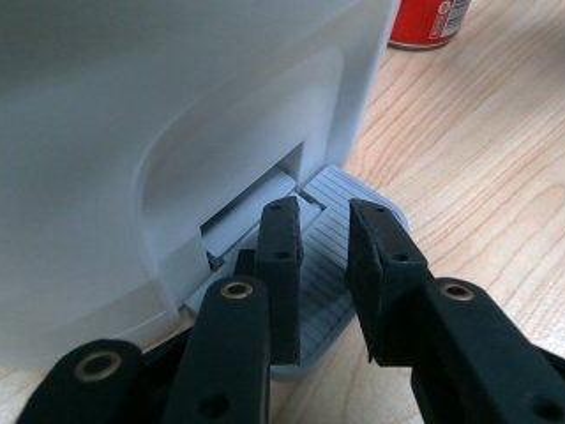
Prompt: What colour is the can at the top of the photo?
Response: The can is red.

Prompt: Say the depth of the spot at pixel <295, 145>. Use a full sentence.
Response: In this image, the depth of the spot at pixel <295, 145> is roughly 11.0 centimeters.

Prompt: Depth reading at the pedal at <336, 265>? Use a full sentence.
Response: In this image, the depth of the pedal at <336, 265> is roughly 10.3 centimeters.

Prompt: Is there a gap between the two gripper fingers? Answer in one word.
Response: Yes

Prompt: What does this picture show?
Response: A black two-fingered gripper is reaching towards a ribbed grey pedal at the base of a white plastic bin-like object on a wood-grain surface.

